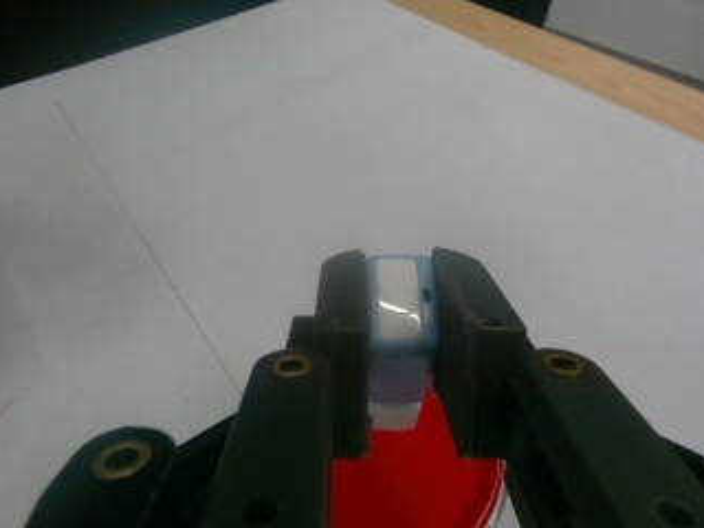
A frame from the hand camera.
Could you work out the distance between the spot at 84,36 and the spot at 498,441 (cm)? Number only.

56.1

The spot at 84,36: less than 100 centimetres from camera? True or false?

True

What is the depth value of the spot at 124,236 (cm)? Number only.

25.6

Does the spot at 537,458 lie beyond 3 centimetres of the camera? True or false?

True

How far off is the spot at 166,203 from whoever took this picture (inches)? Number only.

10.7

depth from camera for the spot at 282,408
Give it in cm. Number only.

6.2

